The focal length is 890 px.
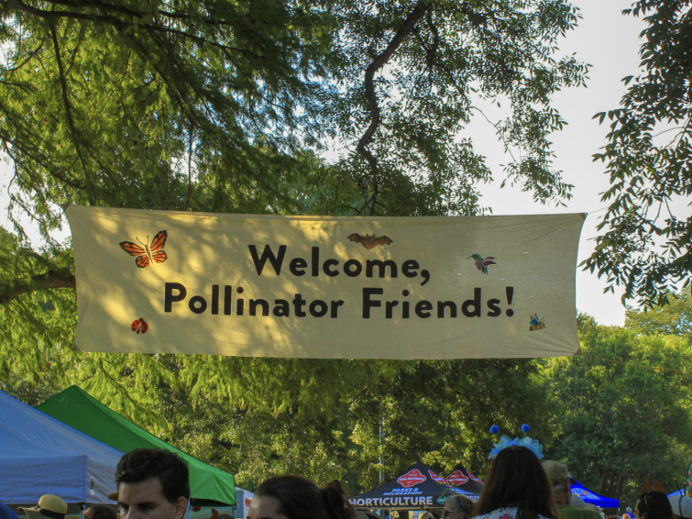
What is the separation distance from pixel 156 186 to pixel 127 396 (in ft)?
13.2

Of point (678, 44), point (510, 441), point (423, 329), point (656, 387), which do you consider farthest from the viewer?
point (656, 387)

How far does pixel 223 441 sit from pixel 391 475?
744 centimetres

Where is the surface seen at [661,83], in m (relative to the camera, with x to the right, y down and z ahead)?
(3.45, -1.92, 9.73)

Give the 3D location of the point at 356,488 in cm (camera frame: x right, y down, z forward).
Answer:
(67, 1388, 5352)

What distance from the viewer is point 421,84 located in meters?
13.4

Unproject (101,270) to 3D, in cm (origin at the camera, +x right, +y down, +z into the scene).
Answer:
(-185, 8, 673)

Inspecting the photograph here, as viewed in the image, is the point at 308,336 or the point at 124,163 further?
the point at 124,163

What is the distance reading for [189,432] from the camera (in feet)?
105

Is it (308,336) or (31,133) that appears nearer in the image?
(308,336)

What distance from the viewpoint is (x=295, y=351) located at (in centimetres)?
656

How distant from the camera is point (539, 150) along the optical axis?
13.4m

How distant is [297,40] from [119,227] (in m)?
3.76

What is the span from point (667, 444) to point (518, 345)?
191 ft

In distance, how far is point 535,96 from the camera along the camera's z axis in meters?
13.2

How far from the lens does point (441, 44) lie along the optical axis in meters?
13.2

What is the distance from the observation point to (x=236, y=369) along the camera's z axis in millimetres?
10511

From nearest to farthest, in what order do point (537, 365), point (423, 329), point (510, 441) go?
point (510, 441) < point (423, 329) < point (537, 365)

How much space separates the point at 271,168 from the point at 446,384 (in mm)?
16153

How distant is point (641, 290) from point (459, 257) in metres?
4.43

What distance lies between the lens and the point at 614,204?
10138 millimetres

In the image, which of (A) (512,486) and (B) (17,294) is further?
(B) (17,294)

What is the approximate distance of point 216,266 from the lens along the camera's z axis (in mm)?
6716
